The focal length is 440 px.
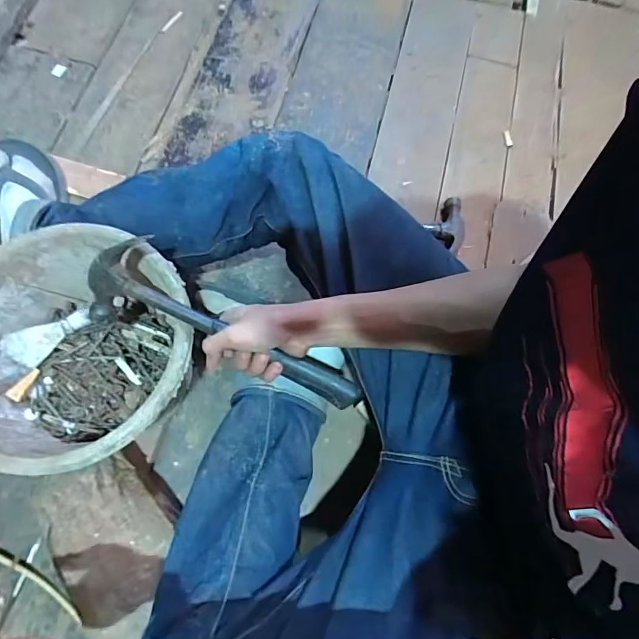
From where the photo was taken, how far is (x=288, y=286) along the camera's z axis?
73.0 cm

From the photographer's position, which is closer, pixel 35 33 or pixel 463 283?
pixel 463 283

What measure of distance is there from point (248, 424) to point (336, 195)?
29.9 centimetres

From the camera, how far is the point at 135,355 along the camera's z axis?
2.003ft

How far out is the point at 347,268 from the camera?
0.52 meters

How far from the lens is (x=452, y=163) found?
2.647 feet

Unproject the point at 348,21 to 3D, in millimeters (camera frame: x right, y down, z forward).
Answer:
(60, -618, 909)

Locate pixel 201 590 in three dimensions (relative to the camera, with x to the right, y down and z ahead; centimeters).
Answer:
(-12.0, 27.7, 44.8)

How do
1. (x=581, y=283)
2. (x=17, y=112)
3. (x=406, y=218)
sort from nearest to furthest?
1. (x=581, y=283)
2. (x=406, y=218)
3. (x=17, y=112)

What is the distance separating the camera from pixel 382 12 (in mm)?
897

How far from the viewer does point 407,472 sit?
479mm

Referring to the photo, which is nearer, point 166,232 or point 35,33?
point 166,232

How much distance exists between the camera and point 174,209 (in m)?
0.56

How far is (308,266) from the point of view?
0.52 metres

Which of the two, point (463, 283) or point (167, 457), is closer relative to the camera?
point (463, 283)

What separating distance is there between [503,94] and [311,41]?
0.40m

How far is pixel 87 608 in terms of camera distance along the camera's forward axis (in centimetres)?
51.5

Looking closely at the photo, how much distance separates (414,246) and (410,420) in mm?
202

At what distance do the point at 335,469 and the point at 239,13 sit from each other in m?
0.89

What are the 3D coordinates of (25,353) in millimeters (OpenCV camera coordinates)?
(-373, 44, 557)

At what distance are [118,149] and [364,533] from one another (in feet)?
2.47

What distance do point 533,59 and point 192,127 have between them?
693 millimetres

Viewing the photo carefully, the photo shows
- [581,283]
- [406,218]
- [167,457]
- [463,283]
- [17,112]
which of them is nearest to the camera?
[581,283]
